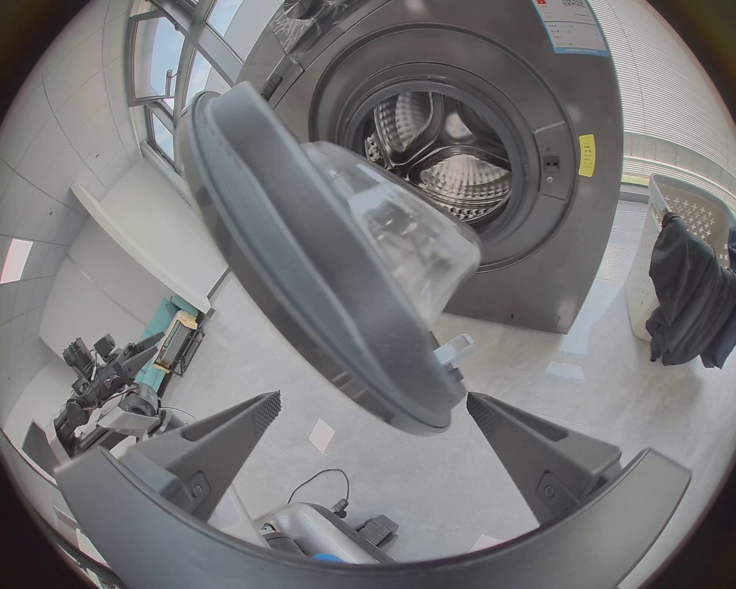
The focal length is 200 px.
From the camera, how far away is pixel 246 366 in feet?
3.726

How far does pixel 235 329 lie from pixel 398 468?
172.1 cm

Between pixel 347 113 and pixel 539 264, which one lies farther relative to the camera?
pixel 539 264

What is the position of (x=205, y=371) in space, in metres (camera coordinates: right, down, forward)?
(-1.551, 0.730, 1.497)

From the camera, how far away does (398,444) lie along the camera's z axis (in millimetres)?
480

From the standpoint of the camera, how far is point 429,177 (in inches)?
22.10

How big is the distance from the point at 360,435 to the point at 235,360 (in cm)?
120.2

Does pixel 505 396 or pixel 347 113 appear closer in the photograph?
pixel 347 113

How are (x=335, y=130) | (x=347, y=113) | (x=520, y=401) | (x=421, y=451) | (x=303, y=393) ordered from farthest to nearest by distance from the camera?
(x=303, y=393)
(x=421, y=451)
(x=520, y=401)
(x=335, y=130)
(x=347, y=113)

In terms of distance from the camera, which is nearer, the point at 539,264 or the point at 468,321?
the point at 539,264

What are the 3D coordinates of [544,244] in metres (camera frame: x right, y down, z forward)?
(0.292, -0.083, 0.260)

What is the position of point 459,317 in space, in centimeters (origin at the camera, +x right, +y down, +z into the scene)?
(29.9, 7.7, 62.0)

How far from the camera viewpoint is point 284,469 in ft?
1.897

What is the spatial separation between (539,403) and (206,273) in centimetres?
397.6

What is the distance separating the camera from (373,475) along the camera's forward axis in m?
0.452

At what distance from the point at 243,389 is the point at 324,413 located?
2.283 feet

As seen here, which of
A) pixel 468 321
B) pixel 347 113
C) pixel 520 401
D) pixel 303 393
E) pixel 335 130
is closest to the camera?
pixel 347 113

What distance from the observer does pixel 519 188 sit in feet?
0.722

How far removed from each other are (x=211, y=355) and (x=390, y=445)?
1.953 metres

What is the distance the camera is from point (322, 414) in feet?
2.178

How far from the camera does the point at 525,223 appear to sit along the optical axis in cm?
25.7

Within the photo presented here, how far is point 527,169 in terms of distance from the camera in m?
0.191

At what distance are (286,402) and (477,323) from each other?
0.832 metres
